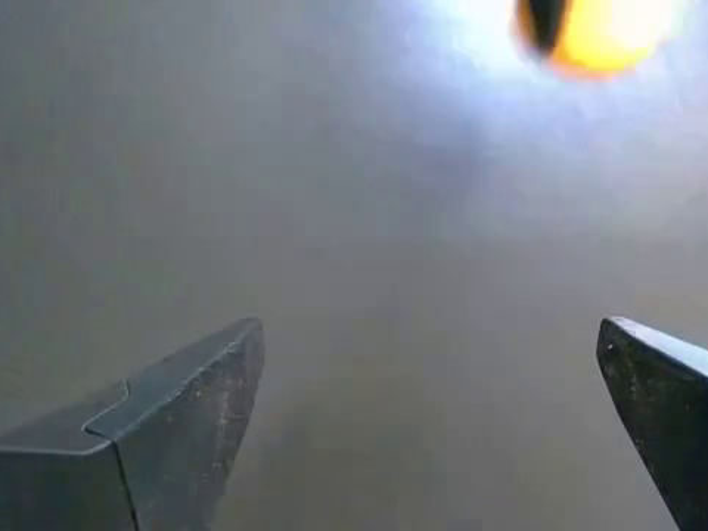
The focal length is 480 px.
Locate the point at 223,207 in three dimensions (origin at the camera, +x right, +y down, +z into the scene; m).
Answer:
(-0.065, -0.029, 0.247)

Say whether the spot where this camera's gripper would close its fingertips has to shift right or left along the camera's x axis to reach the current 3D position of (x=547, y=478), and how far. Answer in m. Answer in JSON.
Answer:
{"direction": "right", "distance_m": 0.076}

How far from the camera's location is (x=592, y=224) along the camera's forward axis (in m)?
0.281

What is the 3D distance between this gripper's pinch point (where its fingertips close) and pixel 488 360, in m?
0.147

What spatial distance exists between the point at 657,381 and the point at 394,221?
18.6cm

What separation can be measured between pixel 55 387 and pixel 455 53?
287 millimetres

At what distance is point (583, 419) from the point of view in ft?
0.795

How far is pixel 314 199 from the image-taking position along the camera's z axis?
0.843 feet

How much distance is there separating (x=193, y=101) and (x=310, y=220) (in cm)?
9.2

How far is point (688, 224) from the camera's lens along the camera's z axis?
0.962 ft

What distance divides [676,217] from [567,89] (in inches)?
4.44

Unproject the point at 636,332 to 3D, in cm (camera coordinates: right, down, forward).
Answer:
(5.6, 1.3, 9.0)

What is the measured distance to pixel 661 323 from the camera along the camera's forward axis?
0.266 meters

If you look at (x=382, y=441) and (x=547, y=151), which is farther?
(x=547, y=151)

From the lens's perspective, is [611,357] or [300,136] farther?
[300,136]

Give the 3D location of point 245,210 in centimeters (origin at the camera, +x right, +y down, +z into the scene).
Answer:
(-5.4, -2.8, 24.9)

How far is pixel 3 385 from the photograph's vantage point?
21.0 centimetres

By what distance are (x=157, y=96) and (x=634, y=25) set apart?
251 millimetres

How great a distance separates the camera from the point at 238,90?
27.3 centimetres

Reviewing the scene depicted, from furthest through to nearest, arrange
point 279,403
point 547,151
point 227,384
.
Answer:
point 547,151
point 279,403
point 227,384

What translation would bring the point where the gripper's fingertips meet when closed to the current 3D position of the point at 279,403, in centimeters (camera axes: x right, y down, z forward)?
(-5.5, 4.4, 11.6)

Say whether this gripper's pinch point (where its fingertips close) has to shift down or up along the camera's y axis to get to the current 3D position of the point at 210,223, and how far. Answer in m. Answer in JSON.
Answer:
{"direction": "up", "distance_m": 0.040}

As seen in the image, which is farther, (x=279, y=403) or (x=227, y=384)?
(x=279, y=403)

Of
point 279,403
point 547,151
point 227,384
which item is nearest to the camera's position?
point 227,384

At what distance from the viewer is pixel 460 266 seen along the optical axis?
25.6cm

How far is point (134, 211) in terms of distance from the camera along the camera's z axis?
24.0 cm

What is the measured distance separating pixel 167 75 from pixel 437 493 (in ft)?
0.842
